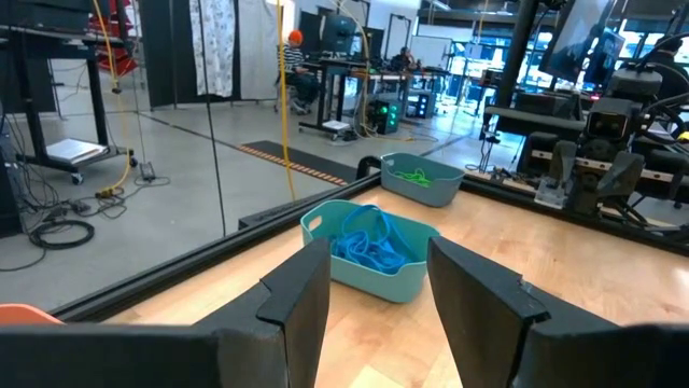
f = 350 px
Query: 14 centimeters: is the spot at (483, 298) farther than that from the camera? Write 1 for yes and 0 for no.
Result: 0
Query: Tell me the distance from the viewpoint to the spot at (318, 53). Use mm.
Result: approx. 5009 millimeters
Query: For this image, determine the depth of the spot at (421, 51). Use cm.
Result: approx. 509.1 centimeters
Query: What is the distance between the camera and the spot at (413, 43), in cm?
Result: approx. 507.7 centimeters
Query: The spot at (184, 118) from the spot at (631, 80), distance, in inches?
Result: approx. 203.0 inches
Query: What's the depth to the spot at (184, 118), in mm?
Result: approx. 4812 millimeters
